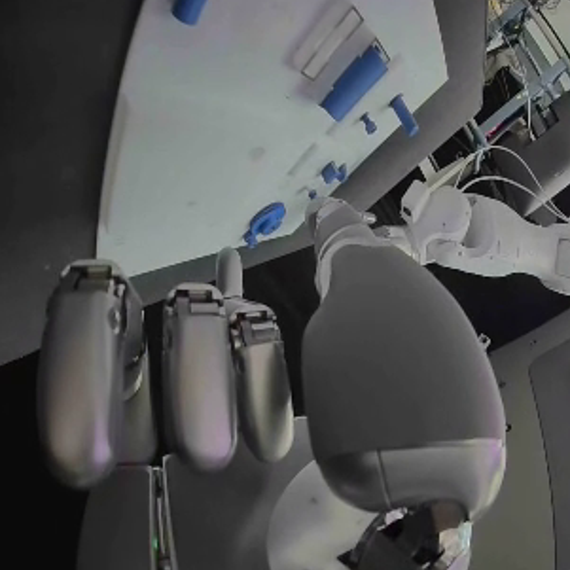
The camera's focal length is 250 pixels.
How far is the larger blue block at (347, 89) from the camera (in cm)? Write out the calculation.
True size ~ 6.1 cm
Edges: (328, 110), (383, 52)
Size in pixels = sqrt((383 - 328)**2 + (110 - 52)**2) = 80 px
Depth = focal length * true size / size in pixels = 250 * 6.1 / 80 = 19.1 cm
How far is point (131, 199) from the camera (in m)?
0.177
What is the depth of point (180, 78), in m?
0.129
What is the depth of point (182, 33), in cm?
10.6
